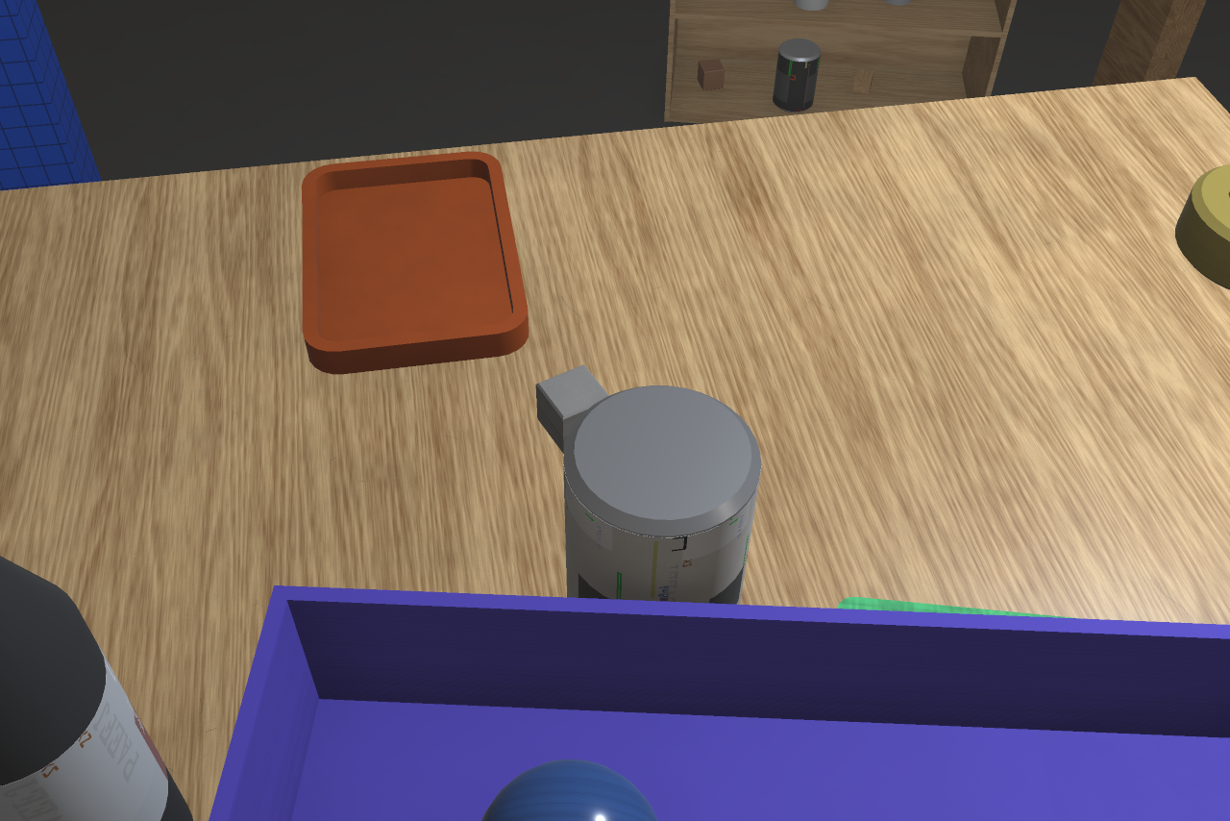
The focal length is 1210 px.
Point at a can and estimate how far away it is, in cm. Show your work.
Pixel: (659, 498)
Edges: (656, 600), (665, 385)
Span in pixels = sqrt((665 - 656)^2 + (600 - 385)^2) = 215 px
True span ≈ 8.2 cm
Depth = focal length * true span / span in pixels = 1210 * 8.2 / 215 = 46.1 cm
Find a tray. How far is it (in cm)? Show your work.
Pixel: (409, 263)
Edges: (302, 273), (516, 249)
Span in pixels = sqrt((516 - 302)^2 + (273 - 249)^2) = 215 px
True span ≈ 11.7 cm
Depth = focal length * true span / span in pixels = 1210 * 11.7 / 215 = 65.8 cm
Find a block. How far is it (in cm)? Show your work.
Pixel: (566, 401)
Edges: (541, 425), (597, 380)
Span in pixels = sqrt((597 - 541)^2 + (425 - 380)^2) = 72 px
True span ≈ 3.5 cm
Depth = focal length * true span / span in pixels = 1210 * 3.5 / 72 = 58.8 cm
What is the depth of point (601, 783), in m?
0.408
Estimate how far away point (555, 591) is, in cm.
53.8
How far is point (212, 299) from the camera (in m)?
0.666
